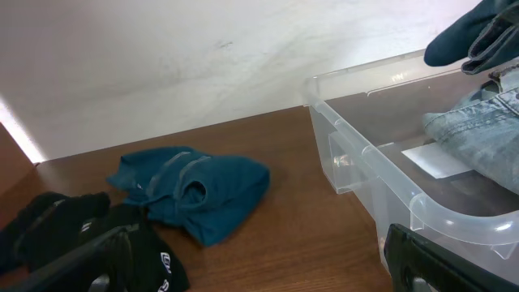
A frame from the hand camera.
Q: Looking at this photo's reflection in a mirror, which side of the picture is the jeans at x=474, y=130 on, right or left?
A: left
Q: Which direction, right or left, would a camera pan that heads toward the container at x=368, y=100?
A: right
